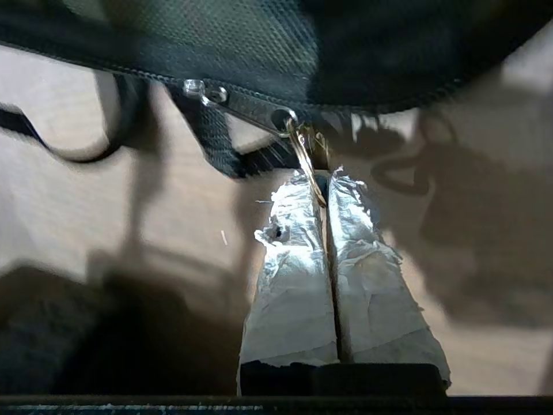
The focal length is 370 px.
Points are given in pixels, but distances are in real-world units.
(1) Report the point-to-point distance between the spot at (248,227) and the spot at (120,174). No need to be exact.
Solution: About 11 cm.
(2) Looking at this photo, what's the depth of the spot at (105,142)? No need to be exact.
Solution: About 30 cm.
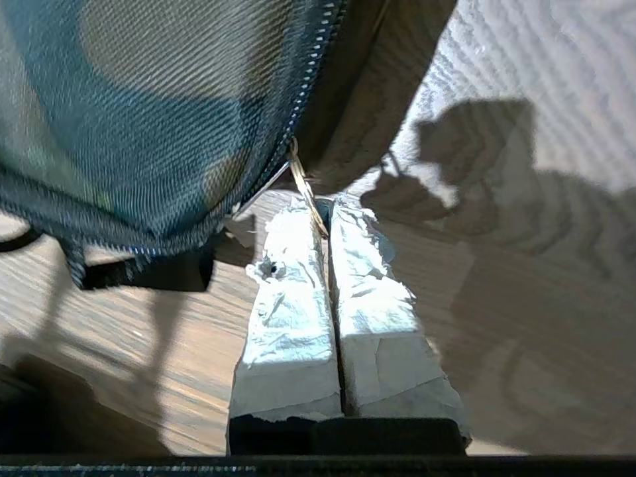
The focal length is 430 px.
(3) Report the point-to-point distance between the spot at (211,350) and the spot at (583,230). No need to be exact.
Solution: About 27 cm.
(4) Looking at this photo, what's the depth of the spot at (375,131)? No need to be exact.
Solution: About 28 cm.
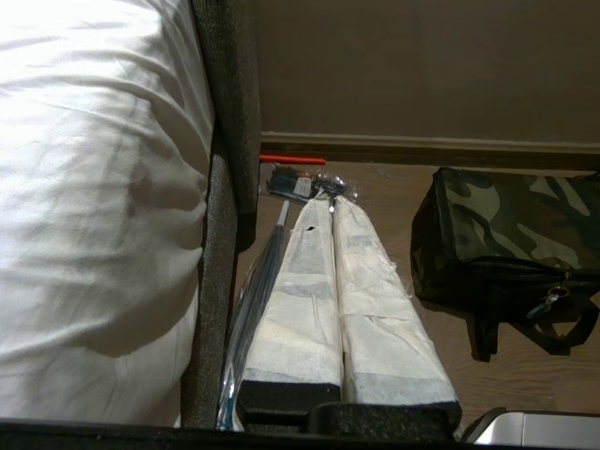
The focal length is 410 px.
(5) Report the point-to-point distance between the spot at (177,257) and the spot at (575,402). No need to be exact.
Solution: About 74 cm.
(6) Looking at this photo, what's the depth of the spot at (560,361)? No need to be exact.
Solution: About 75 cm.
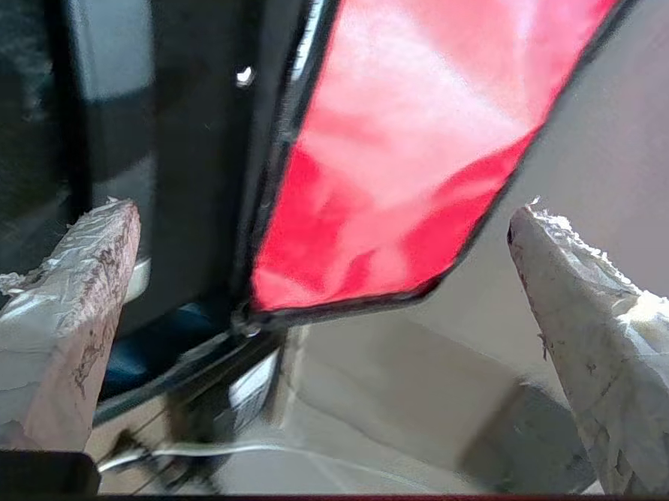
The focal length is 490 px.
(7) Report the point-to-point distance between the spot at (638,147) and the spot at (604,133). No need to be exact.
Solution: About 2 cm.
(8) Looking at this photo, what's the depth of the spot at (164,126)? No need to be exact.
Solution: About 21 cm.
